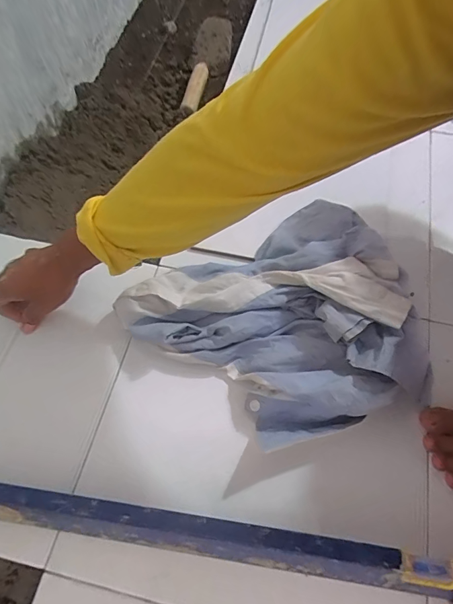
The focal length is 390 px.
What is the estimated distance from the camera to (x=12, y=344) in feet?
1.710

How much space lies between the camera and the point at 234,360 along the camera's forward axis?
0.504 metres

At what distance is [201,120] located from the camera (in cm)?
32.4

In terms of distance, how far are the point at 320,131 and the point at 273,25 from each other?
81.4cm

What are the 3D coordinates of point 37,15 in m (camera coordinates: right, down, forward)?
(-0.311, -0.471, 0.663)

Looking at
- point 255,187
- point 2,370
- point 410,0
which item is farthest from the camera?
point 2,370

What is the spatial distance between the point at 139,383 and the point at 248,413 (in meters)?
0.146

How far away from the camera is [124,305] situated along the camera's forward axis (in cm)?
50.7

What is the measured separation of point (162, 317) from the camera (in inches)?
20.33

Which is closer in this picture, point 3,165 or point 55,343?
point 55,343

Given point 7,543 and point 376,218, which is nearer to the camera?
point 7,543

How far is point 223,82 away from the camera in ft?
2.693

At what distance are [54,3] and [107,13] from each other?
0.206 metres

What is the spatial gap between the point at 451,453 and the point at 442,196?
0.446 meters

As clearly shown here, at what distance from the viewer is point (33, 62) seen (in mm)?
690

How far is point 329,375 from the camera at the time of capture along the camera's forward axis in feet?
1.495

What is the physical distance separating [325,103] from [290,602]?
455mm

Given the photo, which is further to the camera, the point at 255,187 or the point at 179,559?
the point at 179,559

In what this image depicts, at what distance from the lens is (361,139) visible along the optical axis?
0.274 metres

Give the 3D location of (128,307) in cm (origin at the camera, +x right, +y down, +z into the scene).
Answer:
(-12.9, 0.7, 50.7)

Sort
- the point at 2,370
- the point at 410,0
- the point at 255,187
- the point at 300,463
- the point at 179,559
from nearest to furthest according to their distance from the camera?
the point at 410,0 < the point at 255,187 < the point at 179,559 < the point at 300,463 < the point at 2,370

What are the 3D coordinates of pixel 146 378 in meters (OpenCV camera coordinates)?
(-0.105, 0.100, 0.502)

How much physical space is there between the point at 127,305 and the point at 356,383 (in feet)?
0.982
